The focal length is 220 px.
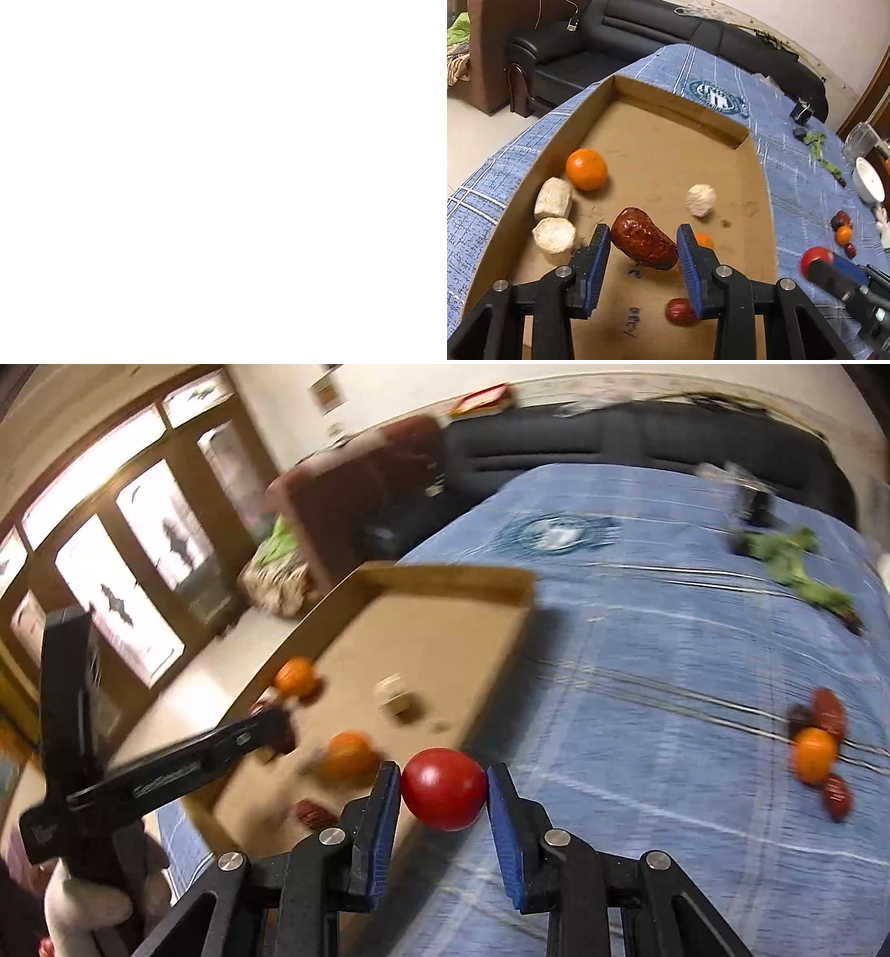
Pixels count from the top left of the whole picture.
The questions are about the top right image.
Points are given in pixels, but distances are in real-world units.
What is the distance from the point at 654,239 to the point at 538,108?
1.310m

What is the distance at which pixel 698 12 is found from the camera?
1.057 metres

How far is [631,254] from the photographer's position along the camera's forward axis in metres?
0.119

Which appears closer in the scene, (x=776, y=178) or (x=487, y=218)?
(x=487, y=218)

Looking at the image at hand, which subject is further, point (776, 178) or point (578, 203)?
point (776, 178)

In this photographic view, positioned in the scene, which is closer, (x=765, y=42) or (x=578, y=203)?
(x=578, y=203)

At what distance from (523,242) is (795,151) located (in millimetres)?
463

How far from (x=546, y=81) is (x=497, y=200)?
1.086 metres

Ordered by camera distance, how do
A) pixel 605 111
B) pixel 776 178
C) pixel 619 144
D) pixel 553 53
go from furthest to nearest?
pixel 553 53 > pixel 776 178 > pixel 605 111 > pixel 619 144

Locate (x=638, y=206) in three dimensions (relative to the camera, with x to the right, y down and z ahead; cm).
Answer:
(-2.6, 2.3, 18.6)

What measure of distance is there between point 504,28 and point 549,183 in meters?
1.335

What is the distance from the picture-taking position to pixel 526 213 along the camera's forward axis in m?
0.129

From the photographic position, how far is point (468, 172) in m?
0.814

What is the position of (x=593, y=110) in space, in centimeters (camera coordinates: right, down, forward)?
(-8.2, -7.6, 21.9)

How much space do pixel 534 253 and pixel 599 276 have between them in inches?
3.19

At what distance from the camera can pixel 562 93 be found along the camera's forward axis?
961 mm

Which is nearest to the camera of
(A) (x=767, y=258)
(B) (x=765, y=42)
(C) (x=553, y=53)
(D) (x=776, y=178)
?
(A) (x=767, y=258)

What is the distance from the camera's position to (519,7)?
0.712 m

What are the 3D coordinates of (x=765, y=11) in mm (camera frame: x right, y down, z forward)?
(717, -1135, 1040)

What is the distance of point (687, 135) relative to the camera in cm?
27.8

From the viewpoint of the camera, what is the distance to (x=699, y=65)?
0.509 m

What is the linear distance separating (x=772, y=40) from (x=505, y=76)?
180.5 centimetres

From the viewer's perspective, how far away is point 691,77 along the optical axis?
43.6 centimetres
